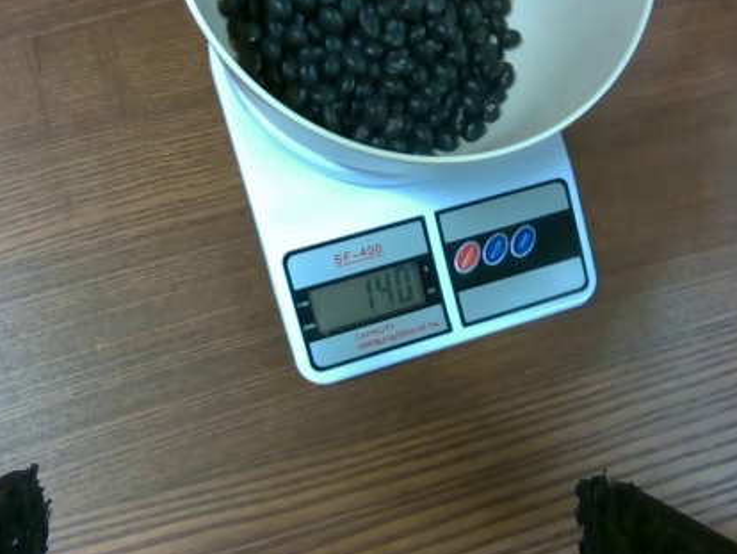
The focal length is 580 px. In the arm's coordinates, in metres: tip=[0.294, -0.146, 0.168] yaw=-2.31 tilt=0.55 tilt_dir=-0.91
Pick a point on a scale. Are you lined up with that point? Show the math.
Scale: pixel (335, 353)
Spot straight below the gripper: (284, 405)
Gap right in the image ~ 0.022 m
Gap up in the image ~ 0.025 m
Image right, in the arm's axes = (cos(yaw), sin(yaw)) = (cos(-2.31), sin(-2.31)) = (-0.674, -0.739)
Image up, in the arm's axes = (-sin(yaw), cos(yaw)) = (0.739, -0.674)
Move = gap right * image right + gap up * image up = 0.022 * (-0.674, -0.739) + 0.025 * (0.739, -0.674) = (0.004, -0.033) m
Target = tip + move = (0.294, -0.146) + (0.004, -0.033) = (0.298, -0.179) m
Distance to move = sqrt(0.004**2 + (-0.033)**2) = 0.033 m
Lined up (within 0.02 m)? 0.033 >= 0.02, so no
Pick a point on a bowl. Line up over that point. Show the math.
Bowl: pixel (595, 88)
Spot straight below the gripper: (284, 405)
Gap right in the image ~ 0.097 m
Gap up in the image ~ 0.114 m
Image right, in the arm's axes = (cos(yaw), sin(yaw)) = (cos(-2.31), sin(-2.31)) = (-0.674, -0.739)
Image up, in the arm's axes = (-sin(yaw), cos(yaw)) = (0.739, -0.674)
Move = gap right * image right + gap up * image up = 0.097 * (-0.674, -0.739) + 0.114 * (0.739, -0.674) = (0.019, -0.149) m
Target = tip + move = (0.294, -0.146) + (0.019, -0.149) = (0.313, -0.295) m
Distance to move = sqrt(0.019**2 + (-0.149)**2) = 0.150 m
Already lined up (within 0.02 m)? 0.150 >= 0.02, so no
